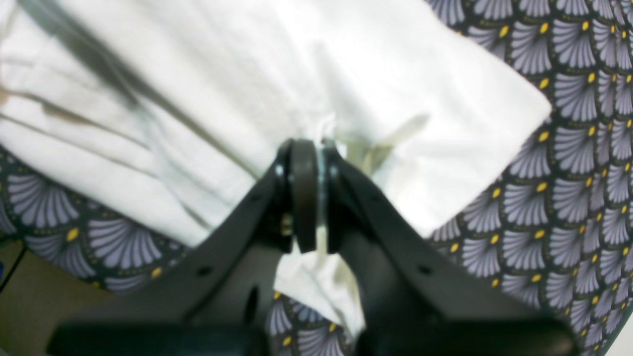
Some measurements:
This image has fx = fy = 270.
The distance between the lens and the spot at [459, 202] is 13.1cm.
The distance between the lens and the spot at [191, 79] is 10.9cm.
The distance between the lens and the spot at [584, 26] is 14.3cm.
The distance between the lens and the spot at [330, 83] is 11.6cm.
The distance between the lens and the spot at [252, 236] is 7.0cm.
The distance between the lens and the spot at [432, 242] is 15.7cm.
